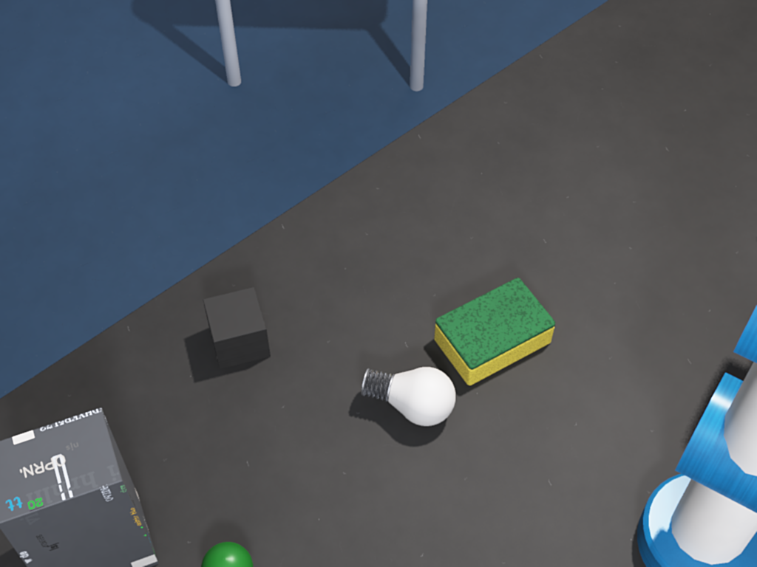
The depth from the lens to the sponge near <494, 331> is 1.039 metres.
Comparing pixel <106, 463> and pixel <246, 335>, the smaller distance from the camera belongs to pixel <106, 463>.
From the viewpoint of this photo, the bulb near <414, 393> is 0.986 metres away.
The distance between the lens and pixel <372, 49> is 2.398 metres.
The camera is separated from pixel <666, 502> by 0.941 metres.
